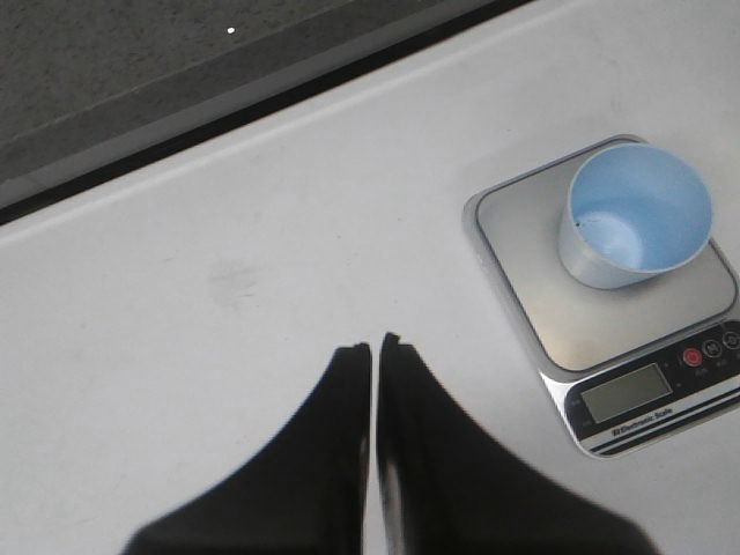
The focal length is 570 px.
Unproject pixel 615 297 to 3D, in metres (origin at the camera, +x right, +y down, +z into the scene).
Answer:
(0.161, 0.030, 0.376)

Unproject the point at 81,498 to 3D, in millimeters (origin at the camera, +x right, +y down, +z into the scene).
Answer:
(-210, 180, 416)

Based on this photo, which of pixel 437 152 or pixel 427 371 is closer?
pixel 427 371

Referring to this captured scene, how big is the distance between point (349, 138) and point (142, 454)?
294mm

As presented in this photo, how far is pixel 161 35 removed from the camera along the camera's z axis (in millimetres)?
413

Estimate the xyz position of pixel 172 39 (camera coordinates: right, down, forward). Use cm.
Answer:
(-14.2, -15.2, 41.1)

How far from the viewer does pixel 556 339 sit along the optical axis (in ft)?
1.228

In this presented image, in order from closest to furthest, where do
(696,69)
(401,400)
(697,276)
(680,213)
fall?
(401,400) < (680,213) < (697,276) < (696,69)

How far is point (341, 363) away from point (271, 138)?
0.402 metres

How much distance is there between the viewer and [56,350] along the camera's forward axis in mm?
453

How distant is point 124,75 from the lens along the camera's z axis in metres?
0.406

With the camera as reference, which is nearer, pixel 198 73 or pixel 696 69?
pixel 198 73

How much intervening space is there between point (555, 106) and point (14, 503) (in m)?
0.514

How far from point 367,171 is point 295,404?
193mm

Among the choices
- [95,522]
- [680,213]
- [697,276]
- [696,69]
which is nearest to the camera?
[680,213]

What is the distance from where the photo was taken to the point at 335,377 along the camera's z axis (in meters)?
0.107

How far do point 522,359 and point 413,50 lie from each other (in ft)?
0.910

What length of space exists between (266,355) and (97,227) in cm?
18.7

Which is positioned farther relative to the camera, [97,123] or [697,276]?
[97,123]

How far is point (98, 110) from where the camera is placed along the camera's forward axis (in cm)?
40.7

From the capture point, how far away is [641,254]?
1.232 ft

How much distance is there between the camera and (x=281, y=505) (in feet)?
0.205

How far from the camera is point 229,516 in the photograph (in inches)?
2.37
